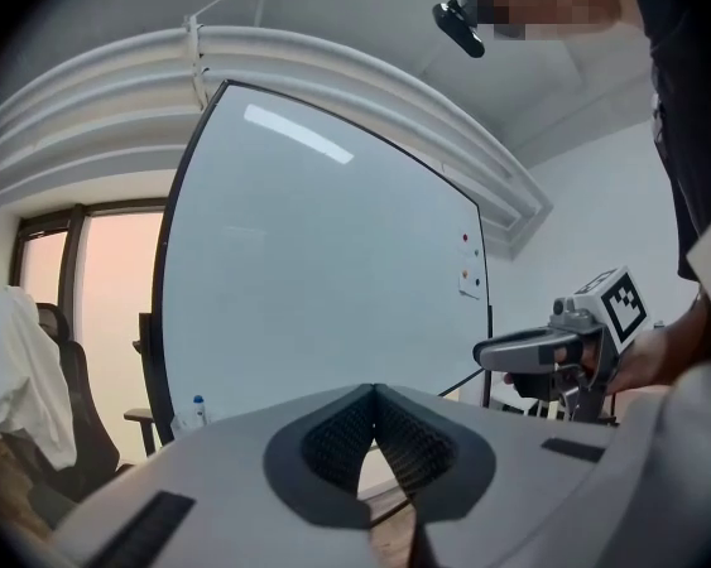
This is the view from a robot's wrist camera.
the surface at (529, 172) depth (from camera)	141 centimetres
less depth (the surface at (432, 376) vs the surface at (340, 342))	The surface at (340, 342)
d_depth(the surface at (488, 379), the surface at (272, 125))	48 centimetres
the surface at (358, 231) depth	47 centimetres
the surface at (368, 168) distance from lens	51 centimetres
straight-line distance the surface at (340, 342) to the surface at (358, 231)	27 centimetres
